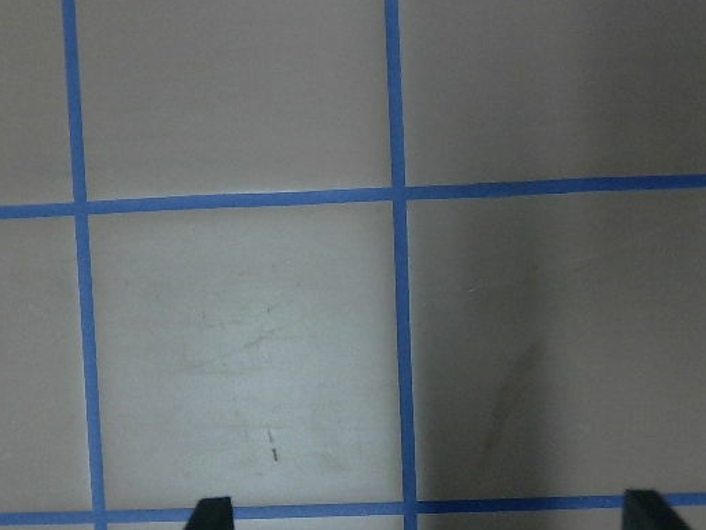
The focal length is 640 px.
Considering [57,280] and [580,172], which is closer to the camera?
[580,172]

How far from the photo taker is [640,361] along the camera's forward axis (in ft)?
1.534

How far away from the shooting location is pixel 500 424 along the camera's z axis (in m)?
0.477

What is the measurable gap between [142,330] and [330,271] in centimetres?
15.2

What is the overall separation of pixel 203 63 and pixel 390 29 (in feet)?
0.464

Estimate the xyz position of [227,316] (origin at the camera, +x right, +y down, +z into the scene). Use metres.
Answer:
(-0.096, 0.039, 0.488)

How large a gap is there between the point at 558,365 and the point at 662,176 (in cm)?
16.0

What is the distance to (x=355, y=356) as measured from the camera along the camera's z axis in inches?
19.01

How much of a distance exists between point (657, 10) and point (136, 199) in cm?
41.0

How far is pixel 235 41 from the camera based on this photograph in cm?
48.0

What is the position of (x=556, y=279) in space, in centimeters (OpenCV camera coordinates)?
(15.3, 1.1, 47.0)

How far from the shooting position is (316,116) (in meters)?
0.478

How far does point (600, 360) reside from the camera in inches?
18.49

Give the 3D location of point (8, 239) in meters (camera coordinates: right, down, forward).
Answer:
(-0.264, -0.019, 0.497)

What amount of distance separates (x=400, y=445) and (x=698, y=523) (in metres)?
0.234

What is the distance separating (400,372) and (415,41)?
247 mm

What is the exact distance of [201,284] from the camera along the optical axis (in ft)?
1.603

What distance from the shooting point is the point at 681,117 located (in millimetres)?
459

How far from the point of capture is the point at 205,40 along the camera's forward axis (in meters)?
0.481
